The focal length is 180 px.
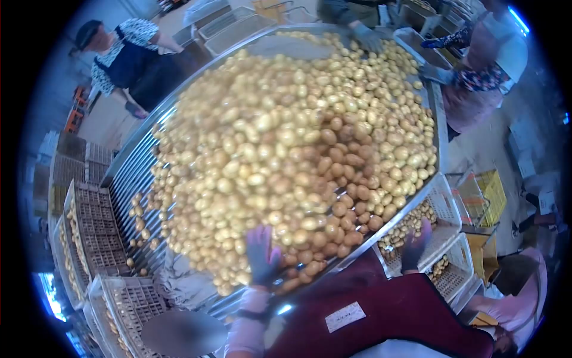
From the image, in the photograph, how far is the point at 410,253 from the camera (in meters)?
0.415

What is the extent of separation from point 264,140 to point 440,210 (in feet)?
3.231

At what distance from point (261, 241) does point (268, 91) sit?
450mm

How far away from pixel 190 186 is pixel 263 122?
30.8 cm

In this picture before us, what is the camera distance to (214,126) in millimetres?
452

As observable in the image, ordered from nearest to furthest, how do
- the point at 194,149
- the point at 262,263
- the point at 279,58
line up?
the point at 262,263, the point at 194,149, the point at 279,58

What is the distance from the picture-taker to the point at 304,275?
47.4cm

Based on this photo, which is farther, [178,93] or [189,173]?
[178,93]

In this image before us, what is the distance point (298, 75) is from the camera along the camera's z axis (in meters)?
0.547

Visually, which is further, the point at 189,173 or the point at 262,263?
the point at 189,173

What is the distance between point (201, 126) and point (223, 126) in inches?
2.59

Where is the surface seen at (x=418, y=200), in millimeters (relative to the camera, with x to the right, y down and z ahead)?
(376, 54, 470)

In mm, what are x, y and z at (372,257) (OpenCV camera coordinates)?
(244, 236, 515)

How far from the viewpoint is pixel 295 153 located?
0.442m

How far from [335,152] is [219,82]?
1.453ft

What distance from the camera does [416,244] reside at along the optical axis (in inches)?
16.24

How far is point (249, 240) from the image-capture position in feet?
1.595

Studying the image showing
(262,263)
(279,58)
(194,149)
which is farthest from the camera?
(279,58)

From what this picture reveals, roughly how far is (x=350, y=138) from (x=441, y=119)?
1.341 ft

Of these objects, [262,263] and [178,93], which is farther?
[178,93]

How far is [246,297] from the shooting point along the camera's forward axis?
15.55 inches

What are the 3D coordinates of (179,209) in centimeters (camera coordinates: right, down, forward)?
(-39.7, 9.0, 52.7)

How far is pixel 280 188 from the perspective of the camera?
1.537ft
